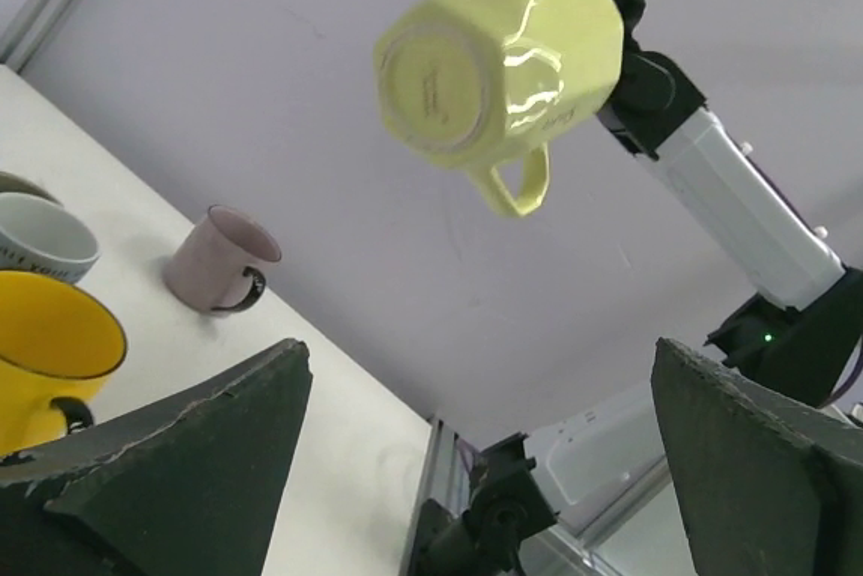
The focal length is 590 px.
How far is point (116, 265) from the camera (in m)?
0.56
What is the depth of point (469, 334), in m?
0.81
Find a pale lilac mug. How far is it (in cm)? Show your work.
Pixel: (215, 272)
Endpoints: (193, 307), (256, 224)
Apparent span = √((256 - 193)² + (307 - 224)²) = 104 px
Actual span ≈ 11.2 cm
Distance from the camera = focal length · actual span / apparent span = 590 · 11.2 / 104 = 63.5 cm
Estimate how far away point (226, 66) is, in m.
0.75
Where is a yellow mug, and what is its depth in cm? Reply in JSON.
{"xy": [505, 57], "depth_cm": 21.0}
